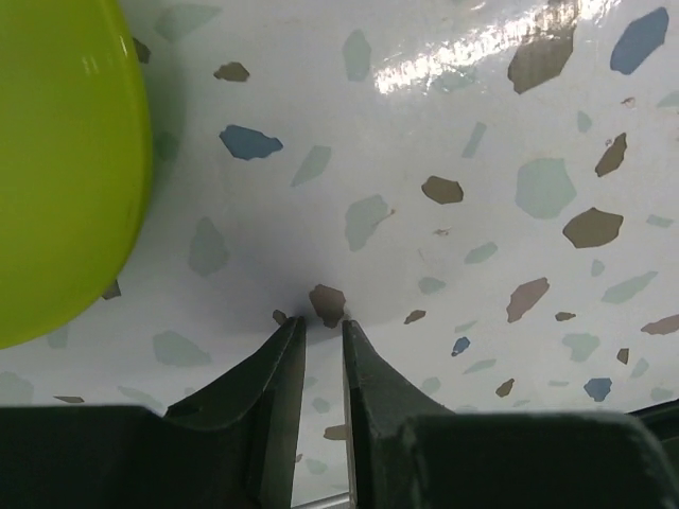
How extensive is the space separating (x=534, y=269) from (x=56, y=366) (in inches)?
6.98

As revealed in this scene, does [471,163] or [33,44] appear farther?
[471,163]

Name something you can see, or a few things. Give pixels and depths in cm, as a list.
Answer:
- lime-green plate (53, 180): 10.5 cm

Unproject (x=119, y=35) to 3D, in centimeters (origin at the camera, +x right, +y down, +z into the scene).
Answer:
(-4.3, -4.2, 7.7)

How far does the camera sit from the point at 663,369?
19.3cm

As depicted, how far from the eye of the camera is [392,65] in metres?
0.103

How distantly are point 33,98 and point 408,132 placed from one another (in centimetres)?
9.2

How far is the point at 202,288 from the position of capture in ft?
0.449

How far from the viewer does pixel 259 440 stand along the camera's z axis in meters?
0.063

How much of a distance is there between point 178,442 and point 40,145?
0.096 meters

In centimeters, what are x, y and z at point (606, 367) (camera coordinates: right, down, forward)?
(11.9, 5.0, 18.7)

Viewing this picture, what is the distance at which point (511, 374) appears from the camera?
0.183m

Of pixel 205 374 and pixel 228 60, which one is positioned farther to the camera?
pixel 205 374

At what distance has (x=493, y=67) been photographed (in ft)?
0.347

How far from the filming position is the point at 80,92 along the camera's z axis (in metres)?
0.092

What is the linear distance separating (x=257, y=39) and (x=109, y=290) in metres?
0.091

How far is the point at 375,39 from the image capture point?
0.099m

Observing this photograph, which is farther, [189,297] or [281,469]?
[189,297]
